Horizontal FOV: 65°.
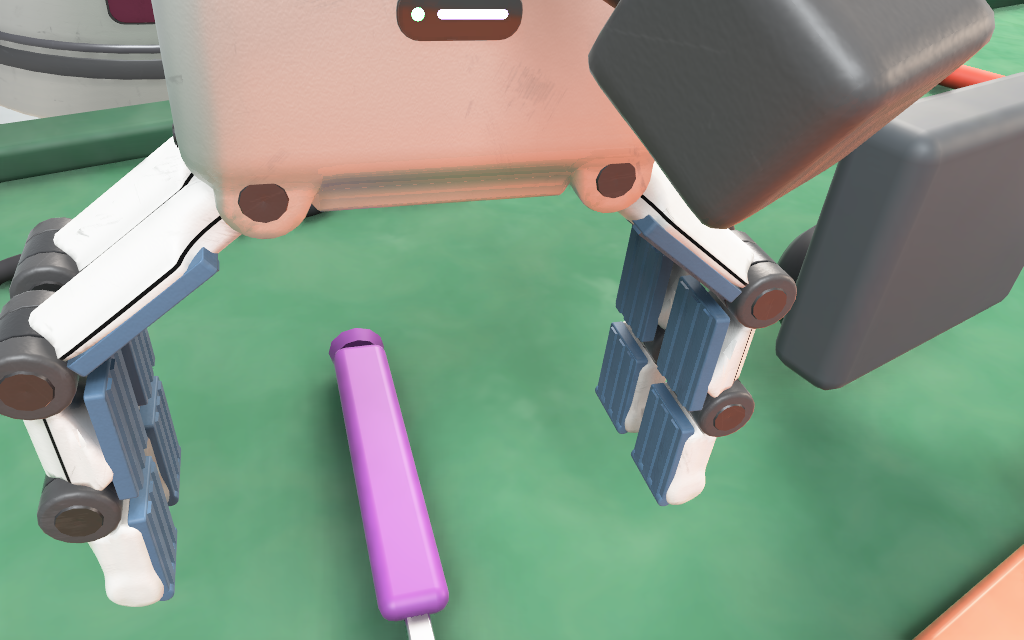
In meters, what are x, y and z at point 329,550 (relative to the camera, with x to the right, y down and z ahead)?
(-0.064, 0.080, 0.278)

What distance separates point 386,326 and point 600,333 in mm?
105

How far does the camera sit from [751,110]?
2.69 inches

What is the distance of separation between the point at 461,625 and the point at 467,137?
0.598 feet

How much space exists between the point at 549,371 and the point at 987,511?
7.35 inches

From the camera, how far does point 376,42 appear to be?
117mm

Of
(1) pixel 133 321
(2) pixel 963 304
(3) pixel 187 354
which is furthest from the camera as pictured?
(3) pixel 187 354

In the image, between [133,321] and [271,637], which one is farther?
[271,637]

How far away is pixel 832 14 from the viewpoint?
62 mm

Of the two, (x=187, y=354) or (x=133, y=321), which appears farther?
(x=187, y=354)

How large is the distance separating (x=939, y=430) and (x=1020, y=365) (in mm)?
83

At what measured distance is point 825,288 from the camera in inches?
10.65

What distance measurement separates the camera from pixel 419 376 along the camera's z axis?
356mm

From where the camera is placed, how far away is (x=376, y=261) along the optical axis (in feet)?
1.408

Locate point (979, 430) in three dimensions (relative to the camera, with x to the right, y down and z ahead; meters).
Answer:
(0.210, 0.050, 0.357)

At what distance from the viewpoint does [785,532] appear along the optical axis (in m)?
0.301

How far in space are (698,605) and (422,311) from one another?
193 millimetres

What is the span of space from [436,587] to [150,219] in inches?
5.99

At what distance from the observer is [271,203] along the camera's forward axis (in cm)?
12.9

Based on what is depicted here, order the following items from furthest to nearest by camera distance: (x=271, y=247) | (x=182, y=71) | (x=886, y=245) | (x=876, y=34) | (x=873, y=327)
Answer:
(x=271, y=247)
(x=873, y=327)
(x=886, y=245)
(x=182, y=71)
(x=876, y=34)

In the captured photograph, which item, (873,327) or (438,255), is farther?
(438,255)

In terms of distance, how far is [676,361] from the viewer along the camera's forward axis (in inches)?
7.68

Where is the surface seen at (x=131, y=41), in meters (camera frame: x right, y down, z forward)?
(-0.293, -0.214, 0.613)
